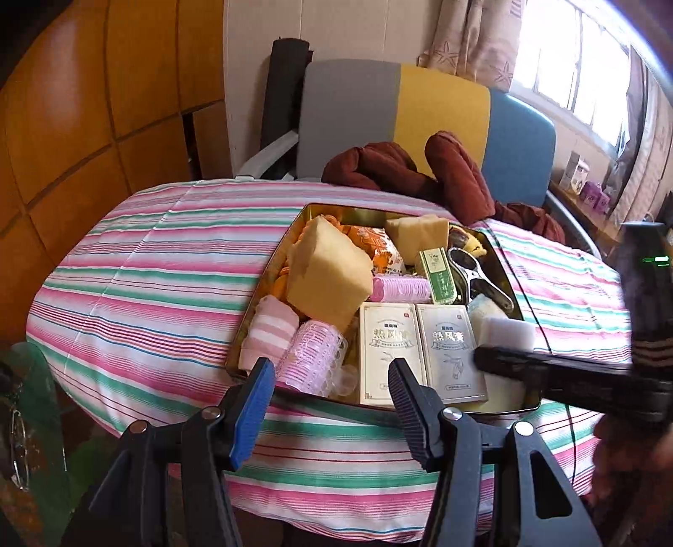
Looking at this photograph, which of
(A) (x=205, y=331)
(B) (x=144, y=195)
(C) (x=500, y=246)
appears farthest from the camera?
(B) (x=144, y=195)

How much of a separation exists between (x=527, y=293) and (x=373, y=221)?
0.270 metres

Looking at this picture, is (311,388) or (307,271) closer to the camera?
(311,388)

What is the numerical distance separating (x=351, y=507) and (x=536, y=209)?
0.727 meters

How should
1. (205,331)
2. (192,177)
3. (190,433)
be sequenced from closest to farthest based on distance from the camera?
(190,433) → (205,331) → (192,177)

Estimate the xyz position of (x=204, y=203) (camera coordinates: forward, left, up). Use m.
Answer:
(0.462, 0.259, 0.186)

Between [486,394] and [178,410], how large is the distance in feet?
0.882

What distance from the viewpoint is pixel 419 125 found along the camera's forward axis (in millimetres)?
780

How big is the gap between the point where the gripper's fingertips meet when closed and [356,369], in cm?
8.8

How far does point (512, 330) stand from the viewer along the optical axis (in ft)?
0.632

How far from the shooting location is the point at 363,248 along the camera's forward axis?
277 mm

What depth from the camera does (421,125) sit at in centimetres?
77.7

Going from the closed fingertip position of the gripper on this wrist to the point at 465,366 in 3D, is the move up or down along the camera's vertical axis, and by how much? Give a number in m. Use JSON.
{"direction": "down", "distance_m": 0.023}

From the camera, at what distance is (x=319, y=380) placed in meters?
0.187

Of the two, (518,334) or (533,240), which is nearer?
(518,334)

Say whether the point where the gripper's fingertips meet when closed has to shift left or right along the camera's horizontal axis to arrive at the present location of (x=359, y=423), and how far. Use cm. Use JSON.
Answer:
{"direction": "right", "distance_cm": 2.4}

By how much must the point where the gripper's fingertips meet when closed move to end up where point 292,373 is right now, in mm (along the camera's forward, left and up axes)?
(49, 27, -22)

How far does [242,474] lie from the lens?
0.544 ft

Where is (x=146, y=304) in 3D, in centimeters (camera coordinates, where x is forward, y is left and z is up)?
(28.2, 24.5, -1.4)

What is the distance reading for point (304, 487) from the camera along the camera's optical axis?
0.163 metres

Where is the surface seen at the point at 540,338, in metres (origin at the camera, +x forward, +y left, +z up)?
(0.257, -0.278, -0.059)

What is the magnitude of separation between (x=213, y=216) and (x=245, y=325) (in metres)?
0.306

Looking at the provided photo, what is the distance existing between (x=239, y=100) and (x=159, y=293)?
4.104 feet

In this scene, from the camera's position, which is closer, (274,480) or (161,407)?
(274,480)

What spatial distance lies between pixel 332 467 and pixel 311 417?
0.047 metres

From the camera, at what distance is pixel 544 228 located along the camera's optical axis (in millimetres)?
502

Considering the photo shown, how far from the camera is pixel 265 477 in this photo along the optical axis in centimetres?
16.6
